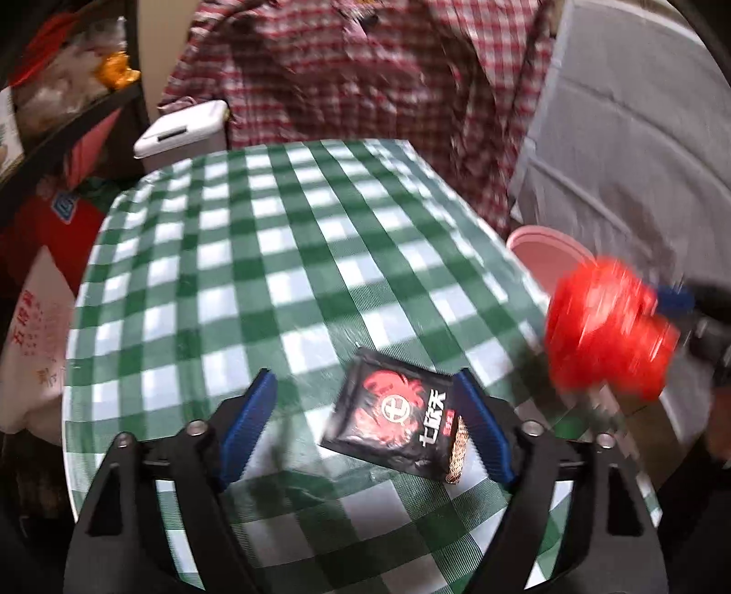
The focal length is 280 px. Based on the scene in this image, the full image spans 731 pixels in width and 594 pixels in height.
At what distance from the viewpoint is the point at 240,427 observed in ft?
0.243

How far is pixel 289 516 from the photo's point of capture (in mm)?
118

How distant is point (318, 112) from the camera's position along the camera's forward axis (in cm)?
58.7

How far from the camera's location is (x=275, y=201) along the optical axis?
11.13 inches

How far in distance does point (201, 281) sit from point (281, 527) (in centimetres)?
19.4

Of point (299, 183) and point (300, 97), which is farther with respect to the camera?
point (300, 97)

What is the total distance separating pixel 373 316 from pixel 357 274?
0.140 feet

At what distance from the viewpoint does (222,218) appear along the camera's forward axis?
25.8 cm

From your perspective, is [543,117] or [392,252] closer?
[392,252]

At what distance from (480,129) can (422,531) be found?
2.085 ft

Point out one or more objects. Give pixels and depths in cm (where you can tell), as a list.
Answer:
- red checked shirt [366,69]: 47.4 cm
- grey cloth [631,137]
- black snack packet [396,418]: 15.9 cm
- green checked tablecloth [274,256]: 23.4 cm
- white lidded bin [183,135]: 37.1 cm

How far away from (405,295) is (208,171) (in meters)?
0.313

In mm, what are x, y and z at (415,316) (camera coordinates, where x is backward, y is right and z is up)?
(-213, 38, -15)

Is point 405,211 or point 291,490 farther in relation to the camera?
point 405,211

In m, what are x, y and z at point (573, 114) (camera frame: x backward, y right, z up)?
(-0.316, 0.369, 0.325)

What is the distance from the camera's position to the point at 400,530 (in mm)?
118

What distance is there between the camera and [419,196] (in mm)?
313

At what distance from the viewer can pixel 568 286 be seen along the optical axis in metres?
0.124
